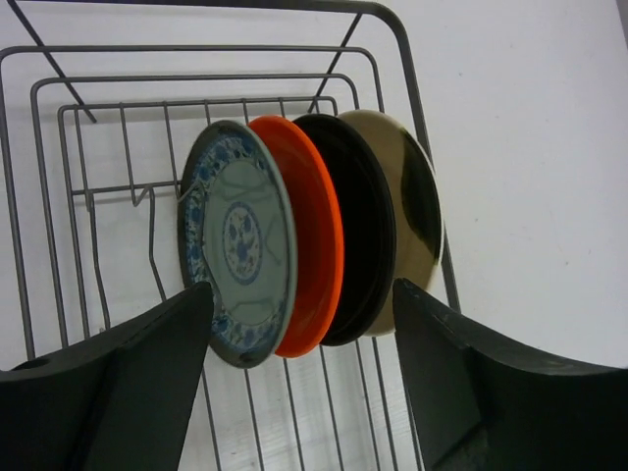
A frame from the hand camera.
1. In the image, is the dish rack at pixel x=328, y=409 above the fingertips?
No.
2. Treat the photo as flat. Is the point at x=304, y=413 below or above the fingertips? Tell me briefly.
The point at x=304, y=413 appears below the fingertips in the photo.
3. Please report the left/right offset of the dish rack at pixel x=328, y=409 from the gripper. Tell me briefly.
About 1.6 centimetres to the right.
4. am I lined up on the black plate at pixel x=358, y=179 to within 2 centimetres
no
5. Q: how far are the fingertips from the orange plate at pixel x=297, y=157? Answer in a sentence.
I estimate 8.6 centimetres.
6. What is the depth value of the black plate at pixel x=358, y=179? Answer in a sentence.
It's 21.1 centimetres away.
